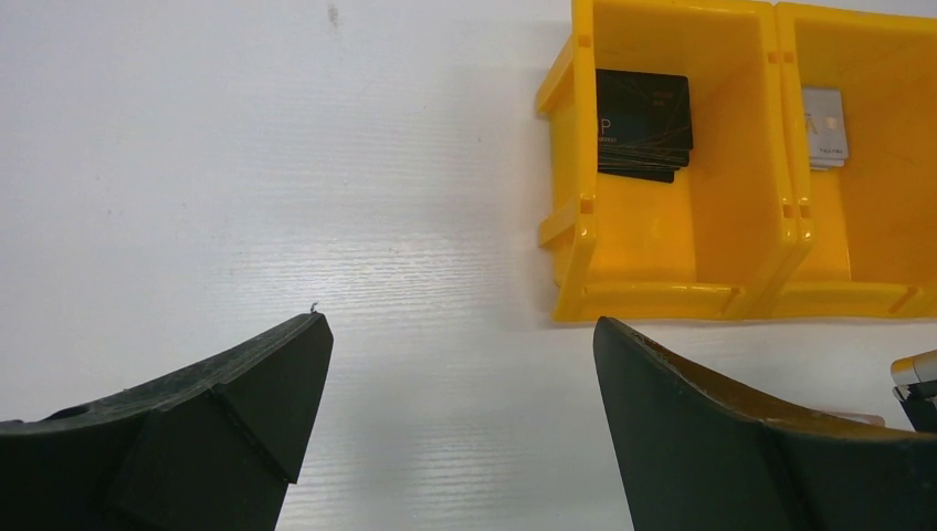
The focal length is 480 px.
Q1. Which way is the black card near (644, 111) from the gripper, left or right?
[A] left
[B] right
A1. B

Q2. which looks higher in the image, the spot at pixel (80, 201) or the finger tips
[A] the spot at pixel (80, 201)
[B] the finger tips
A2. A

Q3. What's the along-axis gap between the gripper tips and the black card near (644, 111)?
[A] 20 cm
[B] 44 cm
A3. A

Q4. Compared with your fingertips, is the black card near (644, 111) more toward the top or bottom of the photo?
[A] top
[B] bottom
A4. A

